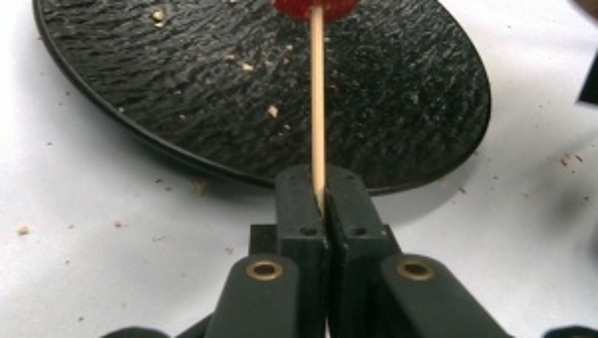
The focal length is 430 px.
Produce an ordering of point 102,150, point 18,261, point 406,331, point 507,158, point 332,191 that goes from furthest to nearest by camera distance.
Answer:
point 507,158, point 102,150, point 18,261, point 332,191, point 406,331

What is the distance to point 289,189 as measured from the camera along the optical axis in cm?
9.4

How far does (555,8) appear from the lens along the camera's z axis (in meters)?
0.371

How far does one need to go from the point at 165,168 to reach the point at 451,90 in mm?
138

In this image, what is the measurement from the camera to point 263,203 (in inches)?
6.20

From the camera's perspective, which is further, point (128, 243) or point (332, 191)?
point (128, 243)

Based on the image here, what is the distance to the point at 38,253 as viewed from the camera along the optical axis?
0.397ft

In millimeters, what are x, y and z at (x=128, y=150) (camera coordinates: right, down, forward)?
(-62, -7, 154)

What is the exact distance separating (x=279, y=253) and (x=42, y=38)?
0.404 ft

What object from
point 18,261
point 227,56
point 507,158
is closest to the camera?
point 18,261

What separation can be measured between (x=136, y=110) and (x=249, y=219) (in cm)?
5.3

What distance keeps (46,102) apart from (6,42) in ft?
0.124

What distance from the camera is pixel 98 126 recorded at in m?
0.156

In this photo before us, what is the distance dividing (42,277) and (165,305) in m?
0.036

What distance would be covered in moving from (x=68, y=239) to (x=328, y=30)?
16.3 cm

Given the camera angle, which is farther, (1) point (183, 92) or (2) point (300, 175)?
(1) point (183, 92)

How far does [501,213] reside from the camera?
0.634 feet

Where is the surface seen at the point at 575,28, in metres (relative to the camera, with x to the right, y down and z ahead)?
(0.218, -0.111, 0.357)

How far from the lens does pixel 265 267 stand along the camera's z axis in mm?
73

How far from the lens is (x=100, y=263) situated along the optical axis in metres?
0.125

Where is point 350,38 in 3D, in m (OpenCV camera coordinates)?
(0.027, -0.068, 0.229)

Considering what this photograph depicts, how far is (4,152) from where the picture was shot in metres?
0.138

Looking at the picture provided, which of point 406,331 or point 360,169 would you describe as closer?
point 406,331
